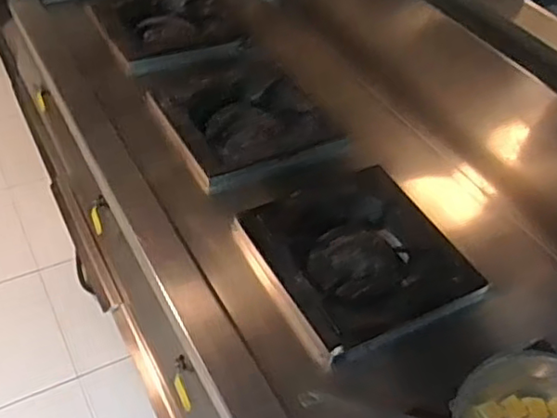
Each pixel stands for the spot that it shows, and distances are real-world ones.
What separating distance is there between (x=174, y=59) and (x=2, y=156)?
1052 mm

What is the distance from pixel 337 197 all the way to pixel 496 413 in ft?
1.426

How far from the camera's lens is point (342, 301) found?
0.976 meters

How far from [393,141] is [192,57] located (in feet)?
1.631

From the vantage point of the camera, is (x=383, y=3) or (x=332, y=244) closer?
(x=332, y=244)

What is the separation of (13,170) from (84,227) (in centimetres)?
96.4

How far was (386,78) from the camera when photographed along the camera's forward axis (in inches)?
59.70

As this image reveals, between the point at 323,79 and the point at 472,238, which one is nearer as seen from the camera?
the point at 472,238

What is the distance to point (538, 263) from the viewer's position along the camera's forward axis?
1063mm

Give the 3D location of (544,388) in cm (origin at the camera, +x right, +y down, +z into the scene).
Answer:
(34.3, 23.2, 79.7)

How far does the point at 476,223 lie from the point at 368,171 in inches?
9.65

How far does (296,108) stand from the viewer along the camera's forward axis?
1.251 m

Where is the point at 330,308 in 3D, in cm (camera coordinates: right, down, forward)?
(8.1, 15.8, 96.8)

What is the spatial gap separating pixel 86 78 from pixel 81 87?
52 mm

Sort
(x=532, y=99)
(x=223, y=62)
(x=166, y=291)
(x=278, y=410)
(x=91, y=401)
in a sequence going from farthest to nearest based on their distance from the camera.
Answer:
1. (x=91, y=401)
2. (x=223, y=62)
3. (x=532, y=99)
4. (x=166, y=291)
5. (x=278, y=410)

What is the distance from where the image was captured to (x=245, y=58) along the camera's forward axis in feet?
4.584

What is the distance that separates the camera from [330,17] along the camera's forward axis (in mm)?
1619

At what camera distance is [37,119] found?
1481mm

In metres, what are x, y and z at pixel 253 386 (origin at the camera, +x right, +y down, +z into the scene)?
(-0.032, 0.233, 0.803)

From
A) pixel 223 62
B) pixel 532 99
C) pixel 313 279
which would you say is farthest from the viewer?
pixel 223 62

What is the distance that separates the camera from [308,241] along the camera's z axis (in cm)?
102.2

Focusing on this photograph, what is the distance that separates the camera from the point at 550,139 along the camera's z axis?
3.702ft

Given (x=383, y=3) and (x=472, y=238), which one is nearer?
(x=472, y=238)
